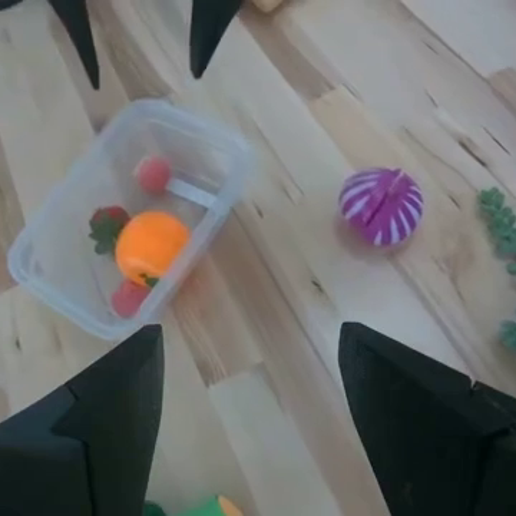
**Question:** If the arm picks up objects in order from the right of the image to the left, which does it grab first, the purple striped ball or the strawberry at (109,220)?
**Answer:** The purple striped ball

**Question:** Moving sideways, through which edge could the purple striped ball leave the frame only after the longer trip: right or left?
**Answer:** Left

